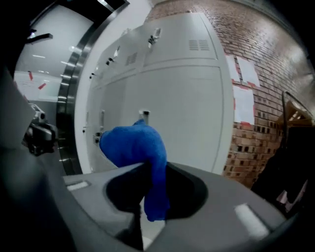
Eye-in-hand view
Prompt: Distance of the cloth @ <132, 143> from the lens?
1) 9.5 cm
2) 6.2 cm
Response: 1

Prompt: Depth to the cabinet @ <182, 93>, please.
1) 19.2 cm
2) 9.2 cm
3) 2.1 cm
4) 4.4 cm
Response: 1

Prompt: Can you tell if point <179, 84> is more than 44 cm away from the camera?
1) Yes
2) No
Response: 2

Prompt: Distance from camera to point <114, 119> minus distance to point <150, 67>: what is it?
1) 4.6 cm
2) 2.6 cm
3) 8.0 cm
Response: 3

